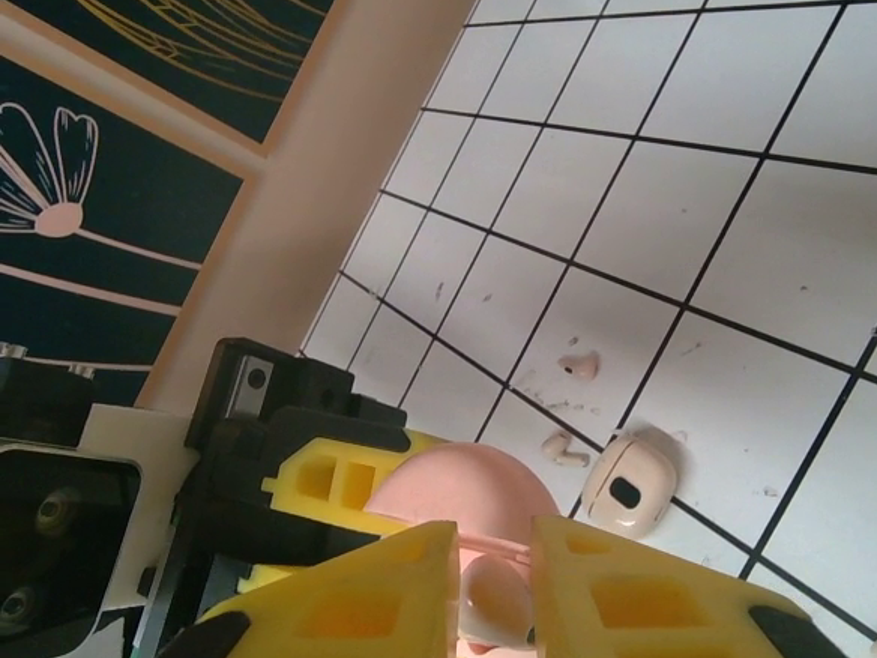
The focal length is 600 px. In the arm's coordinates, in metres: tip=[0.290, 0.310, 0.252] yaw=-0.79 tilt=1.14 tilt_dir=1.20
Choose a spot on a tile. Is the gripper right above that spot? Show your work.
Tile: at (819, 248)
Going straight down, the gripper lands at: (522, 553)
Gap right in the picture ≈ 0.030 m
Gap up in the picture ≈ 0.171 m
Picture right, in the arm's axes = (cos(yaw), sin(yaw)) = (cos(-0.79), sin(-0.79)) = (0.704, -0.710)
Picture up, in the arm's axes = (-sin(yaw), cos(yaw)) = (0.710, 0.704)
Move = gap right × picture right + gap up × picture up = 0.030 × (0.704, -0.710) + 0.171 × (0.710, 0.704) = (0.143, 0.099) m
New position = tip + move = (0.290, 0.310) + (0.143, 0.099) = (0.433, 0.409) m
Length of the move = √(0.143² + 0.099²) = 0.174 m
Lined up (within 0.02 m)? 0.174 ≥ 0.02, so no
